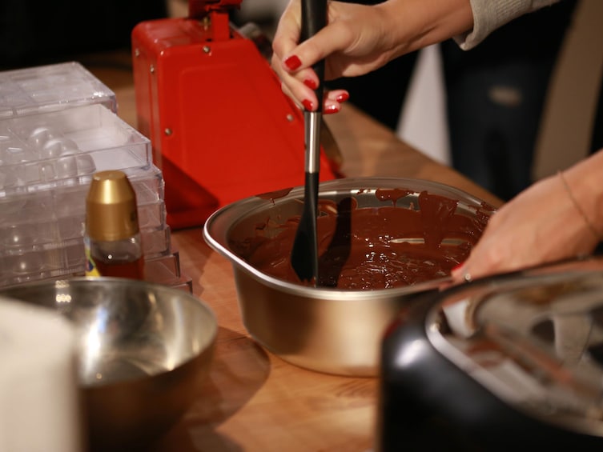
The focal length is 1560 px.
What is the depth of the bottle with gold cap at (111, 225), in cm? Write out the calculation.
Edges: (110, 170), (116, 277)
True size ~ 7.4 cm
Size in pixels = sqrt((116 - 110)**2 + (277 - 170)**2) = 107 px
Distance = focal length * true size / size in pixels = 1560 * 7.4 / 107 = 107.9 cm
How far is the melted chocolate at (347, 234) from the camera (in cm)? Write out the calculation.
Edges: (228, 244), (486, 224)
True size ~ 20.9 cm
Size in pixels = sqrt((486 - 228)**2 + (244 - 224)**2) = 259 px
Distance = focal length * true size / size in pixels = 1560 * 20.9 / 259 = 125.9 cm
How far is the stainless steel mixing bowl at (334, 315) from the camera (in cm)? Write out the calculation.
Edges: (210, 216), (474, 214)
True size ~ 18.6 cm
Size in pixels = sqrt((474 - 210)**2 + (216 - 214)**2) = 264 px
Distance = focal length * true size / size in pixels = 1560 * 18.6 / 264 = 109.9 cm
